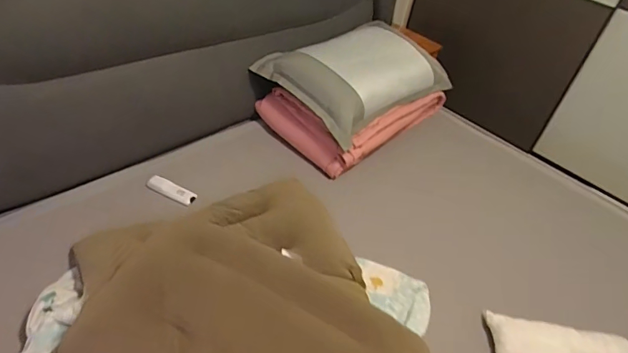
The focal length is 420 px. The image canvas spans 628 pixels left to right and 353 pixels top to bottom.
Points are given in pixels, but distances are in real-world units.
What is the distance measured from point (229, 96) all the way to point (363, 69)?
19.45 inches

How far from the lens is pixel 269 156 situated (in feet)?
4.970

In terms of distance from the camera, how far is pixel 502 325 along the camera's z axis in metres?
1.104

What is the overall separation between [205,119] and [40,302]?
0.775 m

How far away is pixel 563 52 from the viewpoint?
6.811 ft

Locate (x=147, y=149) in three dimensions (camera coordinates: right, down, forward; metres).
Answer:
(-0.550, -0.089, 1.397)

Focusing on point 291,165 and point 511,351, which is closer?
point 511,351

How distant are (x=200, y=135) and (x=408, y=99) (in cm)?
76.3

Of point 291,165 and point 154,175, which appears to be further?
point 291,165

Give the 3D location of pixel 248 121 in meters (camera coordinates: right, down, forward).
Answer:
(-0.251, -0.208, 1.616)

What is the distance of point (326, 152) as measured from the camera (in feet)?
4.761

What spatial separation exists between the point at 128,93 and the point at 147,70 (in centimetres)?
9.4

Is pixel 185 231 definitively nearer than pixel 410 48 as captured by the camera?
Yes

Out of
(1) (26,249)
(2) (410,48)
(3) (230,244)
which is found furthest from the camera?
(2) (410,48)

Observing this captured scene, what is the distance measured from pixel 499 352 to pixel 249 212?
0.737 meters

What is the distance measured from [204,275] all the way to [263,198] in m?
0.417

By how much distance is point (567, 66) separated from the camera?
206.3 cm

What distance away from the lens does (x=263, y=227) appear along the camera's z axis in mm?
1170

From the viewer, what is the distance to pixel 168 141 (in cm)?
144.5

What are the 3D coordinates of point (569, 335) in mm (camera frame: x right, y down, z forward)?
(639, 399, 1063)

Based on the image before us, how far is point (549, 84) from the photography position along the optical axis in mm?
2197

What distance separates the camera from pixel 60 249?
1.066 m

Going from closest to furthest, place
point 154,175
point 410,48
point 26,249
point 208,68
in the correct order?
point 26,249
point 154,175
point 208,68
point 410,48
